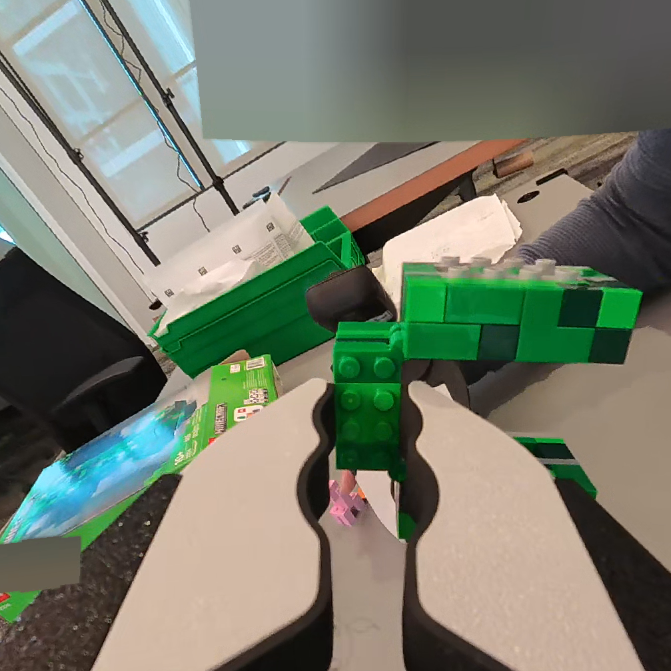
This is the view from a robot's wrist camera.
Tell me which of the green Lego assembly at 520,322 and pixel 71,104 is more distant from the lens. pixel 71,104
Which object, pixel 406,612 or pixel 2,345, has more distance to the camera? pixel 2,345
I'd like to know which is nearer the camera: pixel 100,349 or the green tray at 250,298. the green tray at 250,298
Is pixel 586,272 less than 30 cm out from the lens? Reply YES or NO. YES
